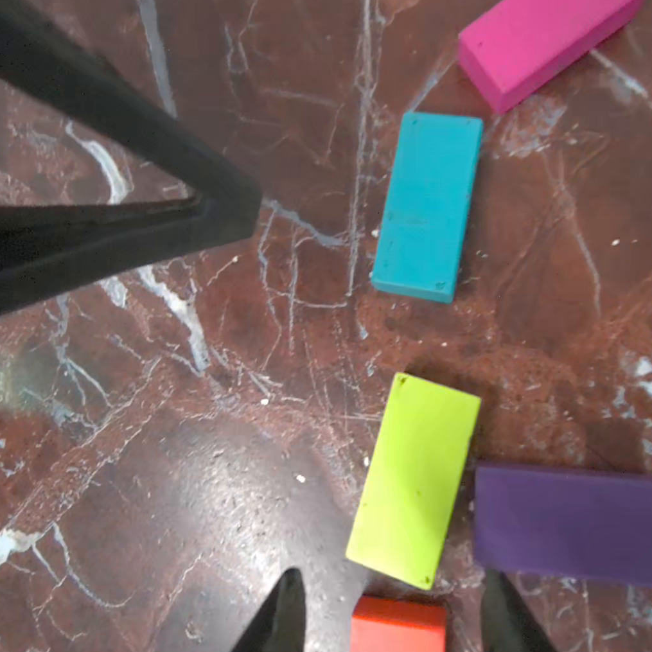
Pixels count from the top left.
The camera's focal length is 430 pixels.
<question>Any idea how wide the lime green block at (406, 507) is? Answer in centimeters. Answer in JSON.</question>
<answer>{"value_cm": 3}</answer>
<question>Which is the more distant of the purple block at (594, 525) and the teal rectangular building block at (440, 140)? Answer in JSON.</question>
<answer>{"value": "teal rectangular building block"}</answer>
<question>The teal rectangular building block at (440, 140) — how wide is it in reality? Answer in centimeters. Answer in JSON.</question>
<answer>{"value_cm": 3}</answer>
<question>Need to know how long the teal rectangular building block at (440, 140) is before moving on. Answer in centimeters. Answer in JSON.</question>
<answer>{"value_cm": 6}</answer>
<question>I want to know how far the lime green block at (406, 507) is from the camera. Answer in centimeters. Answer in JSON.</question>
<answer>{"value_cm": 14}</answer>
